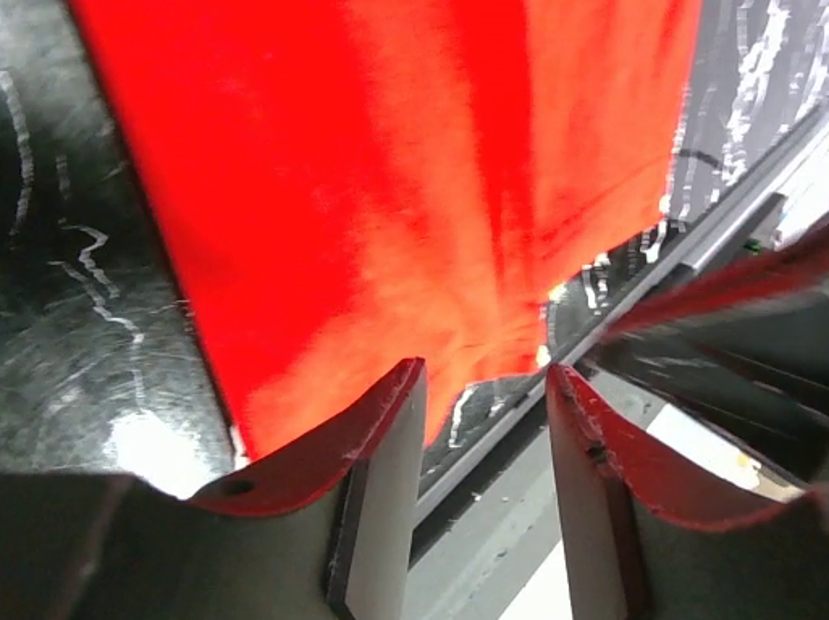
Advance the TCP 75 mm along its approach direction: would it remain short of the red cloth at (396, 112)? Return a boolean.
false
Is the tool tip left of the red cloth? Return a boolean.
false
